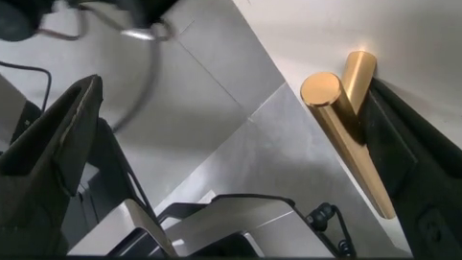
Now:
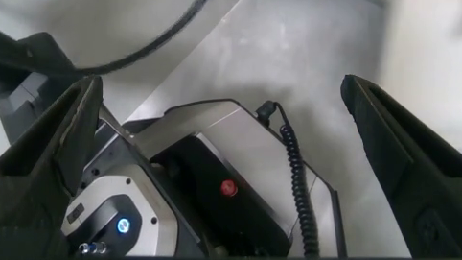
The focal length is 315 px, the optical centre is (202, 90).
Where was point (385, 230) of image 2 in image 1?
out of view
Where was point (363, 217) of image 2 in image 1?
out of view
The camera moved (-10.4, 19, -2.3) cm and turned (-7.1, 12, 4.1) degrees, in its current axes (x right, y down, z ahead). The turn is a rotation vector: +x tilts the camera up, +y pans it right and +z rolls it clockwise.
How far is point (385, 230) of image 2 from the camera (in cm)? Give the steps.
In image 1: out of view, so can't triangulate
Estimated depth ≈ 61.5 cm
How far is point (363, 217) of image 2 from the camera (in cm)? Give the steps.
In image 1: out of view, so can't triangulate
Estimated depth ≈ 63.9 cm
